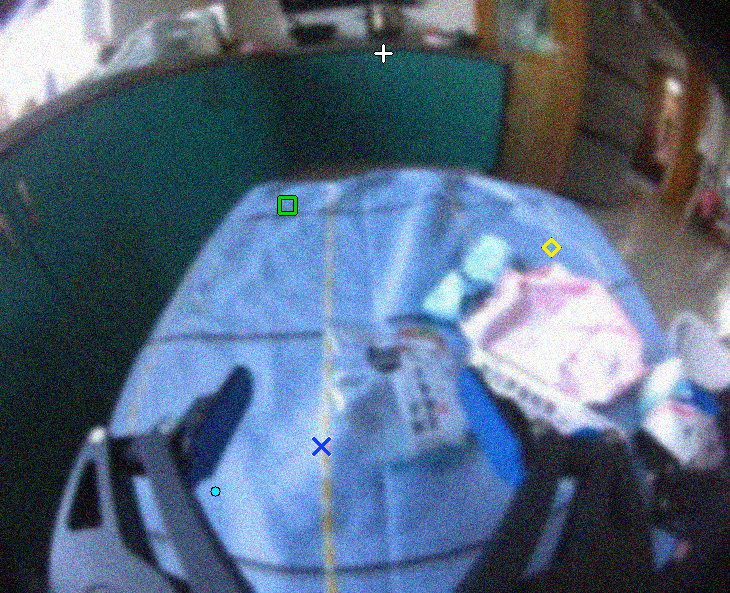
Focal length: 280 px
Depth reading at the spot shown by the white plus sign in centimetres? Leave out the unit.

104.8

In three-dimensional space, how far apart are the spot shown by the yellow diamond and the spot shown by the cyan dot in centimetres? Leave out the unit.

38.1

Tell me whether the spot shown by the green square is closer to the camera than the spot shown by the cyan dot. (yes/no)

No

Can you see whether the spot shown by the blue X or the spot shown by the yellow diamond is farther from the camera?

spot shown by the yellow diamond

